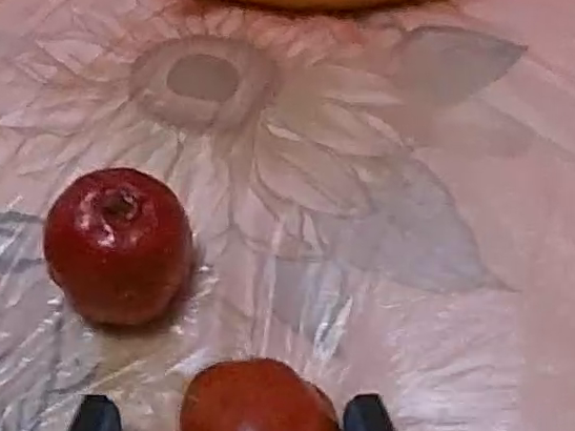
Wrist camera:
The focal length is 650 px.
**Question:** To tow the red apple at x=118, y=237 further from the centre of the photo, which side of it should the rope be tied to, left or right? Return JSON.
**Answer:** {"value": "left"}

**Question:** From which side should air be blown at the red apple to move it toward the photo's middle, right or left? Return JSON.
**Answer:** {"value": "left"}

